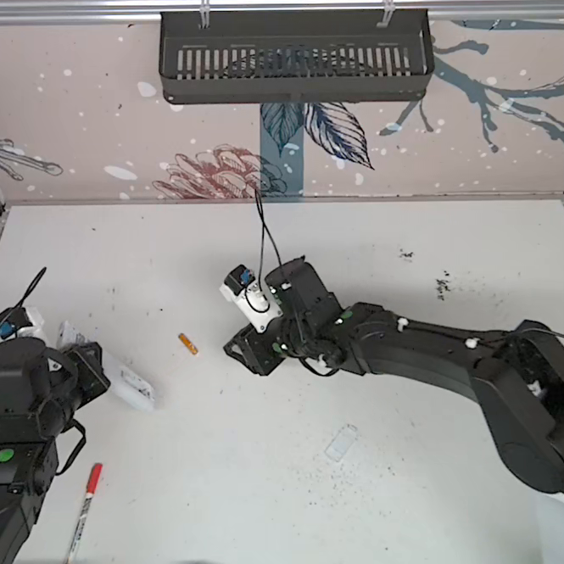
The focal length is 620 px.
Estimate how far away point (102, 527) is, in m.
0.85
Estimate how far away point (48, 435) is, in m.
0.63
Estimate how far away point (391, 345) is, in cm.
65.8
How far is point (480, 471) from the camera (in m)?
0.88
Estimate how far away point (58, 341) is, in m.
0.80
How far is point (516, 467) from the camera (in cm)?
56.2
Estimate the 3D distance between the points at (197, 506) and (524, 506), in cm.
45.9
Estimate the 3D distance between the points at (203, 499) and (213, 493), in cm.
1.6
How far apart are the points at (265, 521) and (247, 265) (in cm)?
35.4
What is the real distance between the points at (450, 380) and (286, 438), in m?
0.38
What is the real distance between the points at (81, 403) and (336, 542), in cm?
39.4
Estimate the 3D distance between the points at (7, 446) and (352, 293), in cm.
69.4
